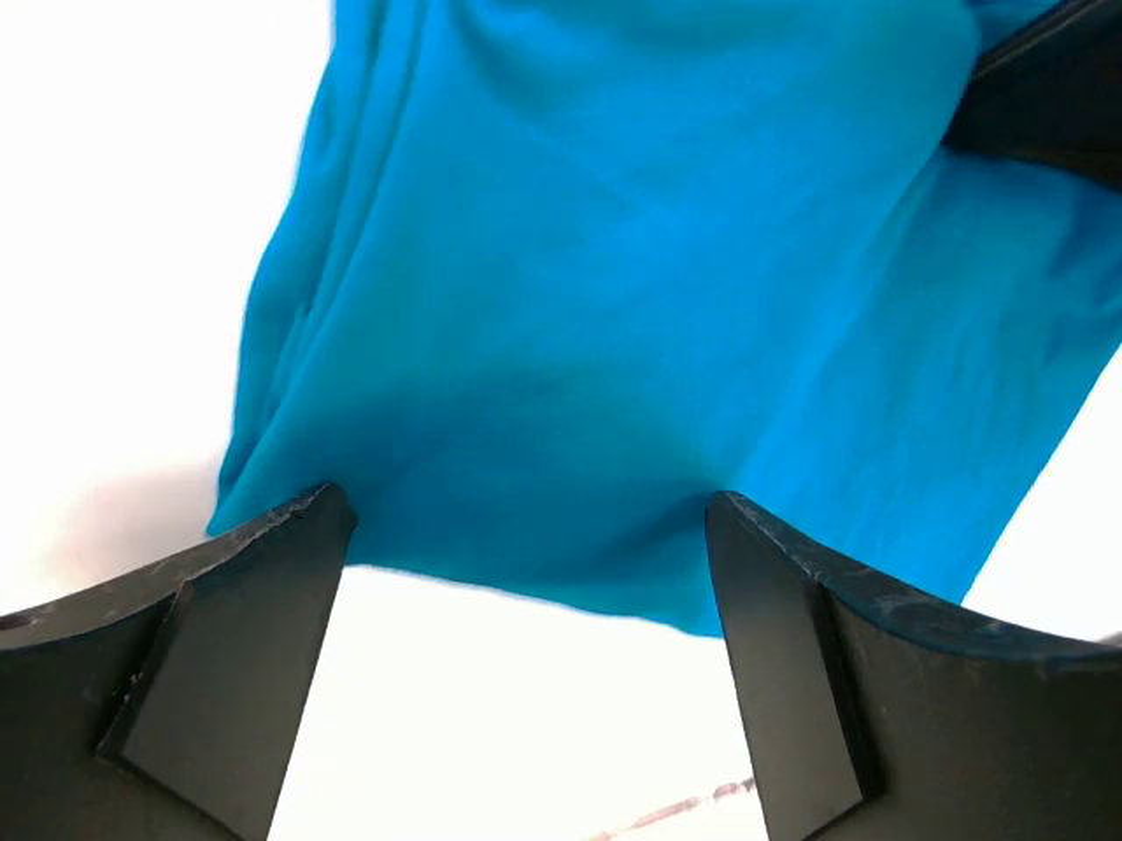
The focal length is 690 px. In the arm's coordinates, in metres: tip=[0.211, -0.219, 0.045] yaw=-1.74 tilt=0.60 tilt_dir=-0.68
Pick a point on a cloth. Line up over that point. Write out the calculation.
Cloth: at (614, 261)
Spot straight below the gripper: (509, 482)
Offset right in the image ≈ 0.023 m
Offset up in the image ≈ 0.050 m
Image right, in the arm's axes = (cos(yaw), sin(yaw)) = (cos(-1.74), sin(-1.74)) = (-0.168, -0.986)
Image up, in the arm's axes = (-sin(yaw), cos(yaw)) = (0.986, -0.168)
Move = offset right × image right + offset up × image up = 0.023 × (-0.168, -0.986) + 0.050 × (0.986, -0.168) = (0.045, -0.031) m
Target = tip + move = (0.211, -0.219) + (0.045, -0.031) = (0.256, -0.250) m
Distance to move = √(0.045² + (-0.031)²) = 0.055 m
Already lined up (within 0.02 m)? 0.055 ≥ 0.02, so no
